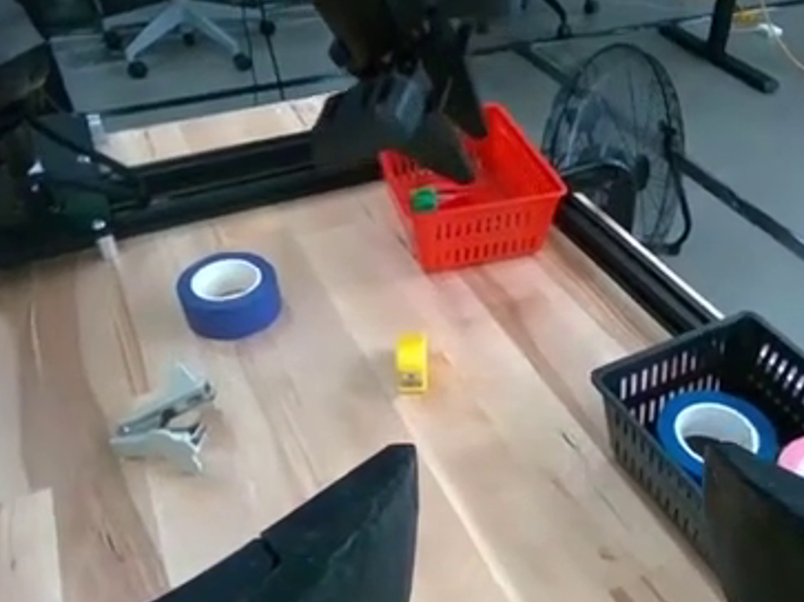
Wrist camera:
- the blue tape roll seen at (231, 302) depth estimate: 44 cm
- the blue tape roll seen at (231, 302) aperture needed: 6 cm
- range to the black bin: 41 cm
